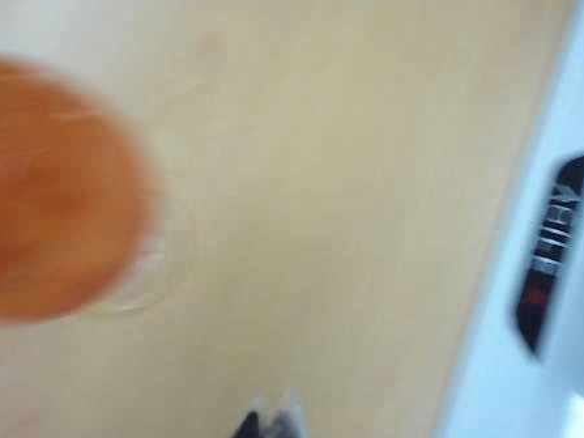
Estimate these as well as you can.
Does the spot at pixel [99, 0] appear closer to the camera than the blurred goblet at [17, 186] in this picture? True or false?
False
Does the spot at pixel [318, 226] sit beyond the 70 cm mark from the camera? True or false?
False
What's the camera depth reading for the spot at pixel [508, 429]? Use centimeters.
Around 36.0 cm.
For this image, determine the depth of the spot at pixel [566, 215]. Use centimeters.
Roughly 38.2 cm.
